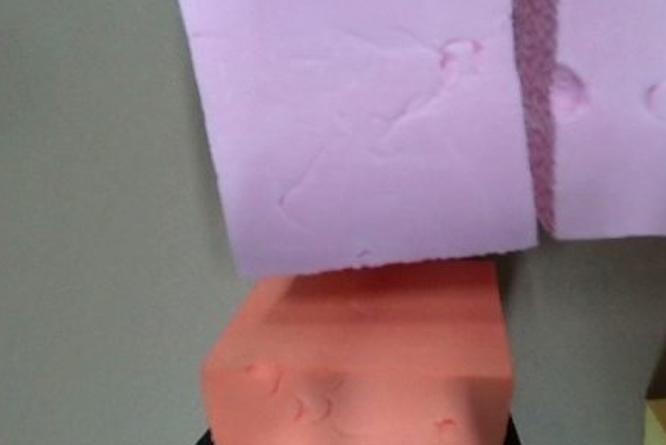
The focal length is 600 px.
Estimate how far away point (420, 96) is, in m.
0.11
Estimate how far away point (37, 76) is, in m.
0.17
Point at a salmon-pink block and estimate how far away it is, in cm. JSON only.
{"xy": [359, 384], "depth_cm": 11.7}
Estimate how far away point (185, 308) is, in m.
0.18
